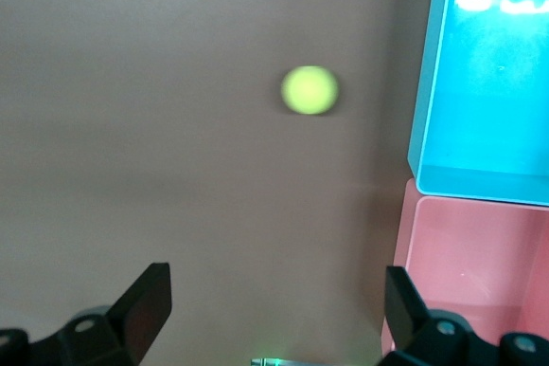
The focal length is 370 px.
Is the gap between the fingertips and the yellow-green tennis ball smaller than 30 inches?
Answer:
yes
